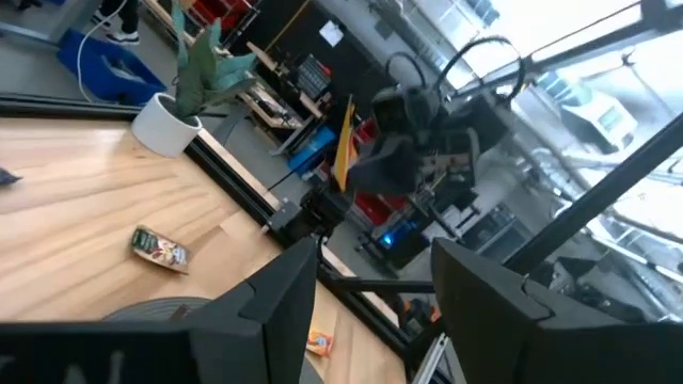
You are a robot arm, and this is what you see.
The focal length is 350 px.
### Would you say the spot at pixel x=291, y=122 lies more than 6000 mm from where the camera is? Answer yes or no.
no

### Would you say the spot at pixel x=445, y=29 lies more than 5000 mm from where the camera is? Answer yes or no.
no

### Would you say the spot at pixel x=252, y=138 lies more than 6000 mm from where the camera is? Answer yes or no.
no

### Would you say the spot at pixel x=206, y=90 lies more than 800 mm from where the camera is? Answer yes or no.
no

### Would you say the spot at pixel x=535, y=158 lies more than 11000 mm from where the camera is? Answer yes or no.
no

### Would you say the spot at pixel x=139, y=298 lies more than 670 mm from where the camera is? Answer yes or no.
no

